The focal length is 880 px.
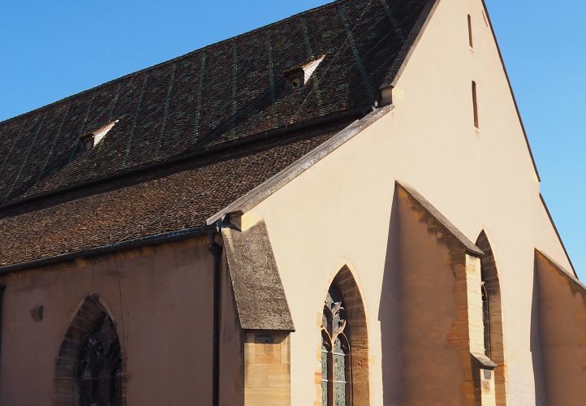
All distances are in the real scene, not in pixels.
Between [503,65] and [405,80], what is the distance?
477 centimetres

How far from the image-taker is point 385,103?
15.2 m

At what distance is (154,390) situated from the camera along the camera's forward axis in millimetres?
12451

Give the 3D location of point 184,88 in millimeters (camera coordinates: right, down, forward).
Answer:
(-2508, -2628, 20568)

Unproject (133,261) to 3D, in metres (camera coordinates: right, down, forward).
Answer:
(-2.42, 0.88, 13.28)

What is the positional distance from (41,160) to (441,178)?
414 inches

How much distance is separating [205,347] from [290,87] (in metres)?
7.27

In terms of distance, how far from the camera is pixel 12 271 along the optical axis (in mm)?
15268

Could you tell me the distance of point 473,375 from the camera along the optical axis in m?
13.3

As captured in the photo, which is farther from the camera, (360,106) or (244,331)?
(360,106)

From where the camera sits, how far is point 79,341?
14.2 m

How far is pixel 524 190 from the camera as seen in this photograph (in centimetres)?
1936

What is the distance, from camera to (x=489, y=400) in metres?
13.3

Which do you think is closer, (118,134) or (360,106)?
(360,106)

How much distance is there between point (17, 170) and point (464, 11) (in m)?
11.5

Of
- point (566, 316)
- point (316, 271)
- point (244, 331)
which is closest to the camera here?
point (244, 331)

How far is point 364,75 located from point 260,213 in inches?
216

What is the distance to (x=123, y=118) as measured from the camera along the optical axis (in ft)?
69.3

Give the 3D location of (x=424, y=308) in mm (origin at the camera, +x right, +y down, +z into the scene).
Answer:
(2075, 1667, 14026)

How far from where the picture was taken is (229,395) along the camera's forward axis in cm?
1116

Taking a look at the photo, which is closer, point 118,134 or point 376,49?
point 376,49

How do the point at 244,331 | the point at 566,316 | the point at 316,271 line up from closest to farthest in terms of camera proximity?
1. the point at 244,331
2. the point at 316,271
3. the point at 566,316

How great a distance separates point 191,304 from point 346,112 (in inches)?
196
